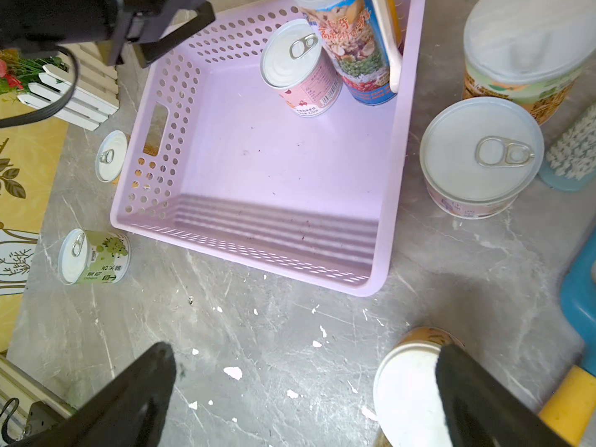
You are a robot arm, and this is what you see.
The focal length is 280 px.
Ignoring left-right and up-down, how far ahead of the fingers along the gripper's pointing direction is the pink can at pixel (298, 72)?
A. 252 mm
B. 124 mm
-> A. 252 mm
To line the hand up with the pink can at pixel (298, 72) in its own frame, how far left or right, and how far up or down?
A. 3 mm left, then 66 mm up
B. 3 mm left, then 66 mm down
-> A. 3 mm left, then 66 mm up
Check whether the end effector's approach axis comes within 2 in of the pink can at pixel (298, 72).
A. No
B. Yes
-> A. No
